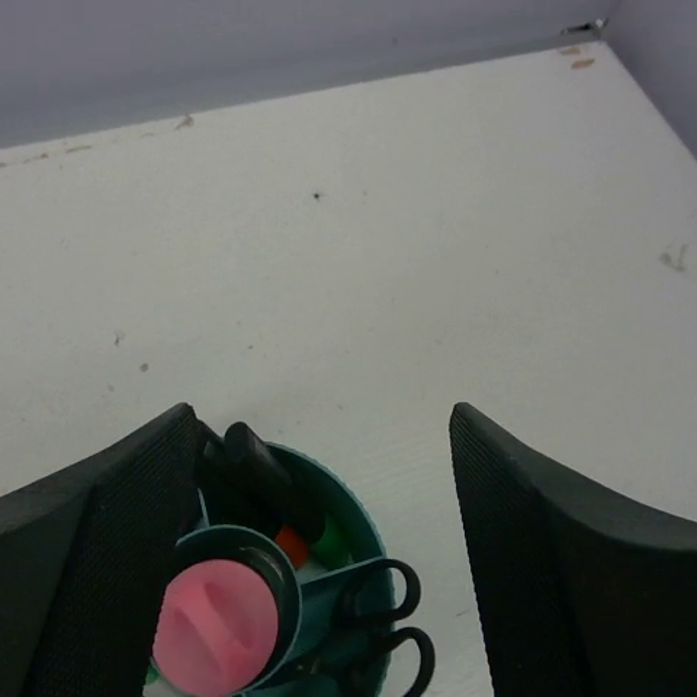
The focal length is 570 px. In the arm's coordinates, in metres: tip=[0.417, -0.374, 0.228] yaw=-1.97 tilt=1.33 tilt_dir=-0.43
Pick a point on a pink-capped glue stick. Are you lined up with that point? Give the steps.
Pink-capped glue stick: pixel (212, 629)
Going straight down, the gripper lands at: (288, 537)
Offset right in the image ≈ -0.027 m
Offset up in the image ≈ -0.042 m
Image right, in the arm's axes = (cos(yaw), sin(yaw)) = (cos(-1.97), sin(-1.97)) = (-0.389, -0.921)
Image up, in the arm's axes = (-sin(yaw), cos(yaw)) = (0.921, -0.389)
Move = offset right × image right + offset up × image up = -0.027 × (-0.389, -0.921) + (-0.042) × (0.921, -0.389) = (-0.028, 0.041) m
Target = tip + move = (0.417, -0.374) + (-0.028, 0.041) = (0.389, -0.333) m
Distance to move = √((-0.028)² + 0.041²) = 0.050 m
Lined up (within 0.02 m)? 0.050 ≥ 0.02, so no
